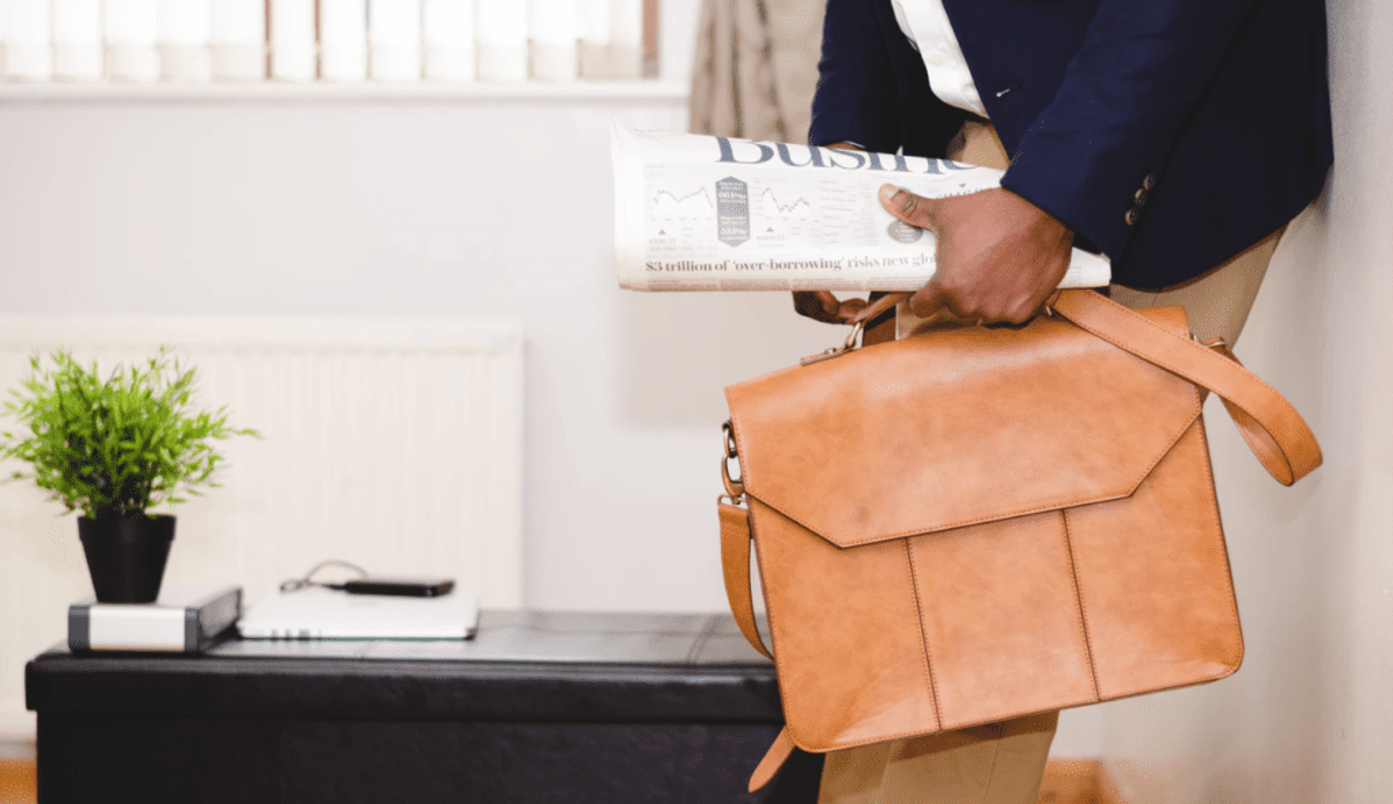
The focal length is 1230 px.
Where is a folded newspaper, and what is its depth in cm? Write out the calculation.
Location: (778, 218)
Endpoints: (616, 206), (1105, 260)
Apparent span = √((1105 - 616)² + (260 - 206)²) = 492 px
Real span ≈ 40.3 cm
Distance from the camera = focal length · real span / apparent span = 1230 · 40.3 / 492 = 100.8 cm
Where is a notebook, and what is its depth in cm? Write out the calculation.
Location: (359, 615)
Endpoints: (237, 623), (476, 615)
Apparent span = √((476 - 237)² + (623 - 615)²) = 239 px
Real span ≈ 26.7 cm
Distance from the camera = focal length · real span / apparent span = 1230 · 26.7 / 239 = 137.4 cm
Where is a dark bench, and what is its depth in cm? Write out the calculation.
Location: (426, 718)
Endpoints: (42, 729), (777, 712)
Apparent span = √((777 - 42)² + (729 - 712)²) = 735 px
Real span ≈ 75.9 cm
Distance from the camera = focal length · real span / apparent span = 1230 · 75.9 / 735 = 127.0 cm
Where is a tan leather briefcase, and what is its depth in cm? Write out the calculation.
Location: (992, 521)
Endpoints: (733, 596), (1306, 429)
Apparent span = √((1306 - 733)² + (596 - 429)²) = 597 px
Real span ≈ 49.3 cm
Distance from the camera = focal length · real span / apparent span = 1230 · 49.3 / 597 = 101.6 cm
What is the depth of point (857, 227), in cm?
101.0
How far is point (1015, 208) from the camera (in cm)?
97.7
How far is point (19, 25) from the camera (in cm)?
198.3
